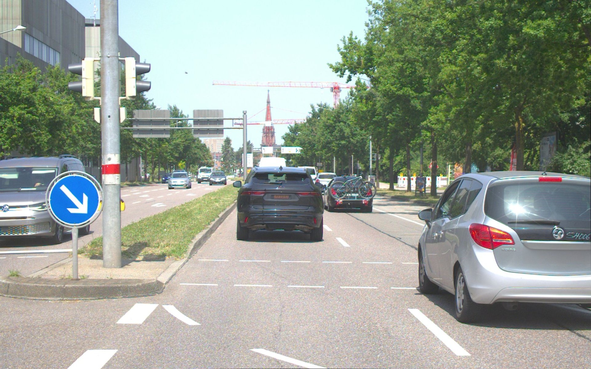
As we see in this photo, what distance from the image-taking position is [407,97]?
2179 inches

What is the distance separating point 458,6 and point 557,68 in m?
5.44

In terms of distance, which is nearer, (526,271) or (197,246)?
(526,271)

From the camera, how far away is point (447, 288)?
12.7 meters

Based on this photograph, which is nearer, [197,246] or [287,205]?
[197,246]

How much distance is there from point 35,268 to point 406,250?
26.5ft

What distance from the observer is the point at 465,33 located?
37.5 metres

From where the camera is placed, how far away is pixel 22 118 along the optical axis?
213 feet

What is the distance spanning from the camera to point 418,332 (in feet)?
33.5

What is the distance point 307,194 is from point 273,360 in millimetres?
13876

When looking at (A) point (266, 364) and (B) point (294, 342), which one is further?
(B) point (294, 342)

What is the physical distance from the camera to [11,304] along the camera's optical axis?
11.6 metres

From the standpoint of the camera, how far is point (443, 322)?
10986 mm

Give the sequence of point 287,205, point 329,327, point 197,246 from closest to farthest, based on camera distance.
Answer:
point 329,327
point 197,246
point 287,205

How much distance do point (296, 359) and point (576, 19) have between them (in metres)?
19.5

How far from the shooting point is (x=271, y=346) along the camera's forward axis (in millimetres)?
9217

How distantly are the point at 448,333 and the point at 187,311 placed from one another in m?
2.84

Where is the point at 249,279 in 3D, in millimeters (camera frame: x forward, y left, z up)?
(14912, 620, -1385)

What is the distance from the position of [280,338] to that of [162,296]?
3.12 meters

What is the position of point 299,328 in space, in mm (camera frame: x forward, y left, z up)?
(10184, -57, -1420)

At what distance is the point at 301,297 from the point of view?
1277cm

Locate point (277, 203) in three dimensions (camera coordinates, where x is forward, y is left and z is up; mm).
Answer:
(22217, 330, -481)

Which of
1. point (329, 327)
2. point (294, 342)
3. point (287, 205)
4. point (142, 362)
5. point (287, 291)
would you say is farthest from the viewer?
point (287, 205)
